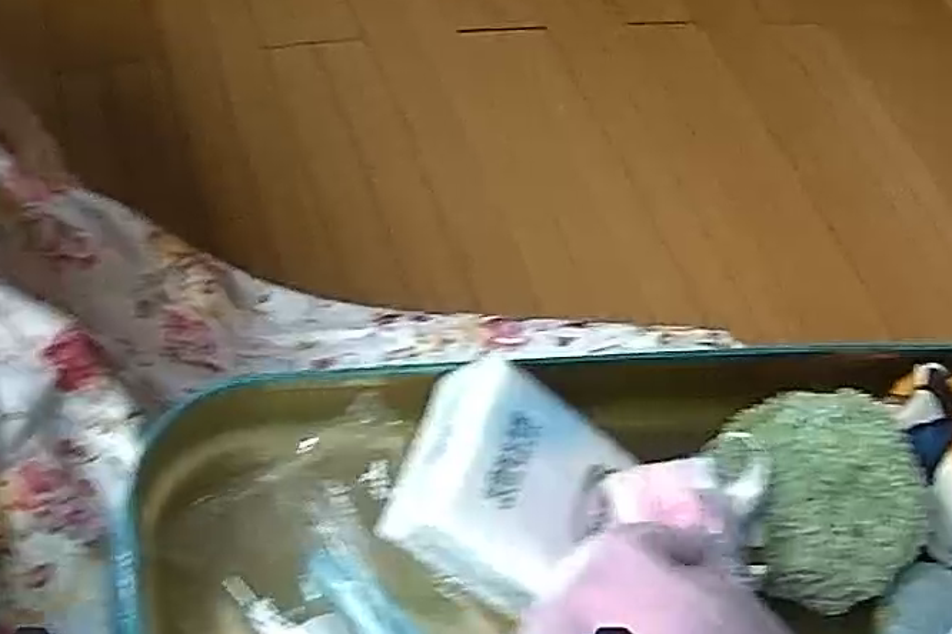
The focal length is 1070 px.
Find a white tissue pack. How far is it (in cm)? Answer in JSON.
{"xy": [499, 470], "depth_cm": 24.5}
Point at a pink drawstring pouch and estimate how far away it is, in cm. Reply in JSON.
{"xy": [693, 619], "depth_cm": 20.1}
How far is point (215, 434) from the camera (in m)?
0.26
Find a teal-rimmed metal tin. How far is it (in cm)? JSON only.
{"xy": [132, 557], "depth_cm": 23.7}
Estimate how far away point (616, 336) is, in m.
0.35
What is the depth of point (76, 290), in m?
0.38
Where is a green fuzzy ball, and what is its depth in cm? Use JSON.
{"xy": [834, 503], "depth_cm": 25.4}
